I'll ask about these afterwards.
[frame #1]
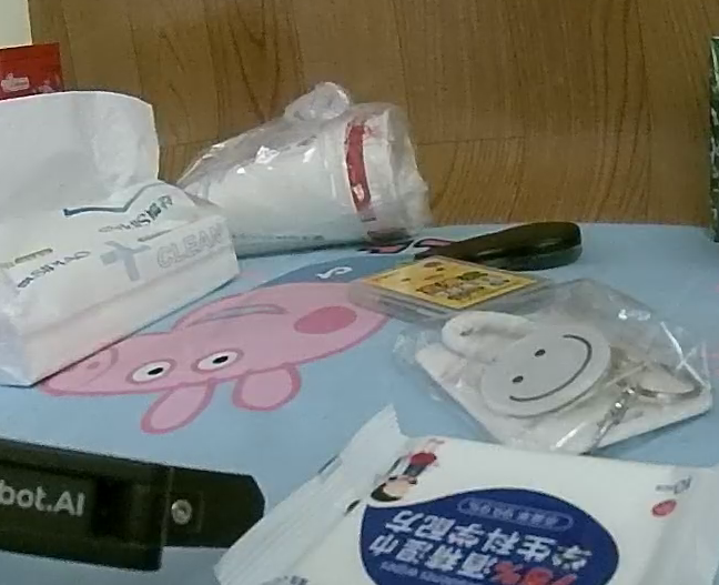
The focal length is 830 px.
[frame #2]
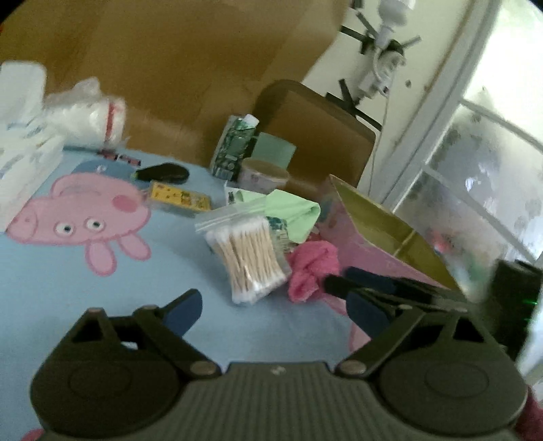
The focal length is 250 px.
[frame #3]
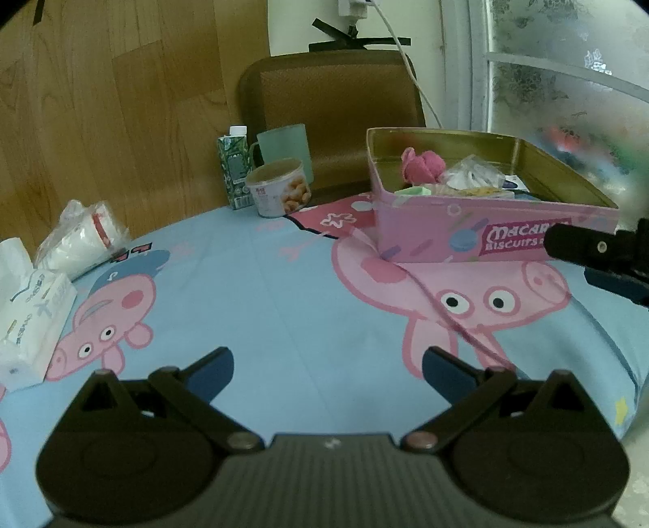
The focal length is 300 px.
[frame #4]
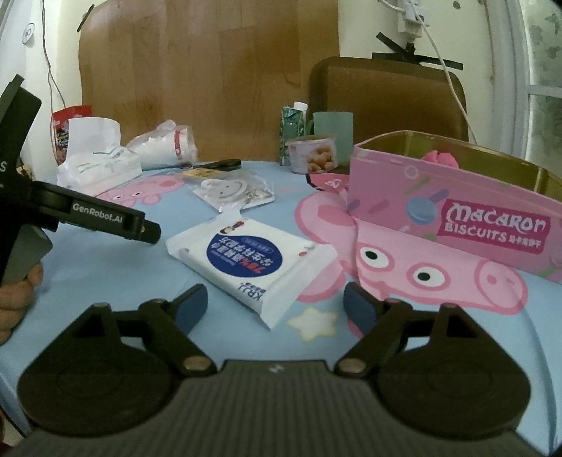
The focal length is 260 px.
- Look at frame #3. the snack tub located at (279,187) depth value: 15 inches
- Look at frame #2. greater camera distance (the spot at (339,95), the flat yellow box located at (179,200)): The spot at (339,95)
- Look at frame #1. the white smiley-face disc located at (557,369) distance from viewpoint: 10 inches
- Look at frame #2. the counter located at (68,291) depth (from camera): 5 inches
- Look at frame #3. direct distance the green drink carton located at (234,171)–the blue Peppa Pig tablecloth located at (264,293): 10 inches
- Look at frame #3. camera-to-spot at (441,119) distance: 24 inches
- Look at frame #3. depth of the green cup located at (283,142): 17 inches
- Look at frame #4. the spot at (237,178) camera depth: 12 inches
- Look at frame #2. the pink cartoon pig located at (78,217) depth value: 7 inches
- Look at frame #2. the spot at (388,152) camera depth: 28 inches
